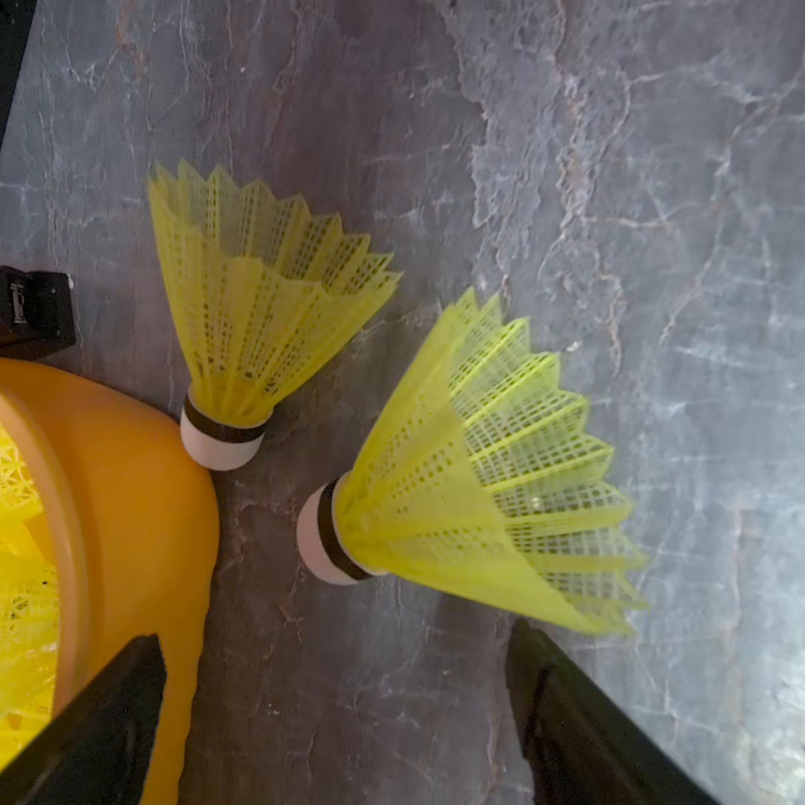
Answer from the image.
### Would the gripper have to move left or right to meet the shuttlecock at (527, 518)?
right

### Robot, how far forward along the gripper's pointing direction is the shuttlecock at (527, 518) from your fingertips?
0.027 meters

